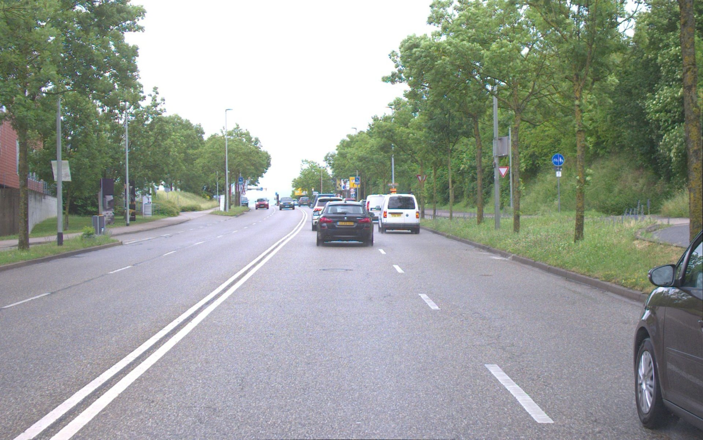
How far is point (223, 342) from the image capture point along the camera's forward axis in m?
13.3

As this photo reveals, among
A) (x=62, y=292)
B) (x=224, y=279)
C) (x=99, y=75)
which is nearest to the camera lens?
(x=62, y=292)

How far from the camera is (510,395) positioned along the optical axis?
9.88 metres

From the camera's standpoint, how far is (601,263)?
24.8 meters

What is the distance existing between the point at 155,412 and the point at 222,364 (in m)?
2.76

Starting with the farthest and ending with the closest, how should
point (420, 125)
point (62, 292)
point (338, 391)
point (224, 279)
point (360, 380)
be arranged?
point (420, 125)
point (224, 279)
point (62, 292)
point (360, 380)
point (338, 391)

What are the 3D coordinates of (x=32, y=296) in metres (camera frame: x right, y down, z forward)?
(-5.46, 1.38, 21.64)

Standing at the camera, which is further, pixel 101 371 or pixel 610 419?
pixel 101 371

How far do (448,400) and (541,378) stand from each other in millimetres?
1609

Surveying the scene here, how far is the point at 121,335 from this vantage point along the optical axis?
569 inches

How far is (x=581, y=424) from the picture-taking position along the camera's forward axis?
868 centimetres

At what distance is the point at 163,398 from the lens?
9.74 meters

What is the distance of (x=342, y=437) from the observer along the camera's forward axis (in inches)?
319

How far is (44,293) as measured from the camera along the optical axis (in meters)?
22.0

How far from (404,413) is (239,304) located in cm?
962

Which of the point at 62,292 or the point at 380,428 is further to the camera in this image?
the point at 62,292

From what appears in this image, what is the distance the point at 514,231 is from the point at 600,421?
3394cm

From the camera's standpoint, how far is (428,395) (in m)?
9.90

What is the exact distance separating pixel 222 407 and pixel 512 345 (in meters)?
5.03

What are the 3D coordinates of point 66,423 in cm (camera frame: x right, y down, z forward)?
(-196, 144, 873)

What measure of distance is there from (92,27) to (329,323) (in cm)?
2585

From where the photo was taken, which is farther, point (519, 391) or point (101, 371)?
point (101, 371)

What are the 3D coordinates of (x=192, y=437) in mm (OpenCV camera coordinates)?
(-1004, 1408, 8020)
